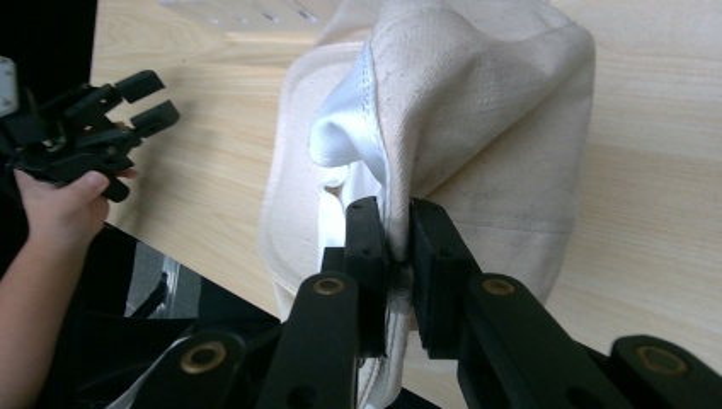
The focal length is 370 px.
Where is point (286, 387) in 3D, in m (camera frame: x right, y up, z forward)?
(-0.010, -0.025, 0.049)

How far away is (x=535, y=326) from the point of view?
0.06m

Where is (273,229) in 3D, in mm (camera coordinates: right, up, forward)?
(-72, -21, 308)

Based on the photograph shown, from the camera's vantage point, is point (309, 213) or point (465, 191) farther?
point (309, 213)

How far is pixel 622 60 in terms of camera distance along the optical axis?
0.20 metres

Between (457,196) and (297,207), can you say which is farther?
(297,207)

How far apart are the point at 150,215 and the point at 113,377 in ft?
0.81

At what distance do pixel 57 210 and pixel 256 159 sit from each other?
7.25 inches

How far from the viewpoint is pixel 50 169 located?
309mm

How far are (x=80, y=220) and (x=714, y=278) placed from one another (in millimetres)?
472

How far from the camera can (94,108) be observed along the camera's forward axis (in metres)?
0.35

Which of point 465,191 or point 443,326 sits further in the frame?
point 465,191

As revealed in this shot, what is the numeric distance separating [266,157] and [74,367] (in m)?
0.37

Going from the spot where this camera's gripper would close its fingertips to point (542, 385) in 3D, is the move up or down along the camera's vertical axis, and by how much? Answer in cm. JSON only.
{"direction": "down", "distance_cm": 1.8}

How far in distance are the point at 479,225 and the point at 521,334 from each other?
0.10m

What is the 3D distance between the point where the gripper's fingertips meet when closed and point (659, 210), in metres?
0.16

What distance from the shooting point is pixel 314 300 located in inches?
2.68

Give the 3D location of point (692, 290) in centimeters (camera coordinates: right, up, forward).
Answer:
(16.5, -4.3, 18.3)

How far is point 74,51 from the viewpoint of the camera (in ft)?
3.15

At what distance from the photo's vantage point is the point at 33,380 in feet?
1.31

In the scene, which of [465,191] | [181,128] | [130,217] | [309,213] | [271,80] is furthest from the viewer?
[130,217]

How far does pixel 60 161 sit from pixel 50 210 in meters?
0.06

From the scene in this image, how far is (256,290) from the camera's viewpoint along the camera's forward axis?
1.136ft

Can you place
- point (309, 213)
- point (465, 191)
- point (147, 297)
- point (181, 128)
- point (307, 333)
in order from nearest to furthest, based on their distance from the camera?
point (307, 333) < point (465, 191) < point (309, 213) < point (181, 128) < point (147, 297)

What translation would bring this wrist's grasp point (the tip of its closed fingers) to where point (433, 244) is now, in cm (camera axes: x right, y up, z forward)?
(0.7, -0.2, -3.3)

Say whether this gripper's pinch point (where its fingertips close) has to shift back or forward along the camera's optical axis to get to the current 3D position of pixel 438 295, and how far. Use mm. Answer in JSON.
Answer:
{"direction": "back", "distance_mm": 35}

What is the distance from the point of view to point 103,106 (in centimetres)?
35.4
